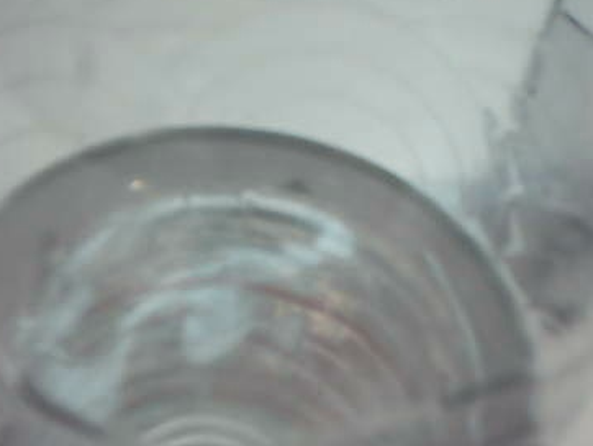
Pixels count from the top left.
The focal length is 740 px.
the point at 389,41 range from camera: 15.5 inches.
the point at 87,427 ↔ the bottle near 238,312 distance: 2.6 inches.
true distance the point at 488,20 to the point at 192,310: 10.6 inches.
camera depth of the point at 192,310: 10.2 inches.
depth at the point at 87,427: 8.6 inches.
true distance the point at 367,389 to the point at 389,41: 8.3 inches.
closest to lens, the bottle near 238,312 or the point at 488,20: The bottle near 238,312.
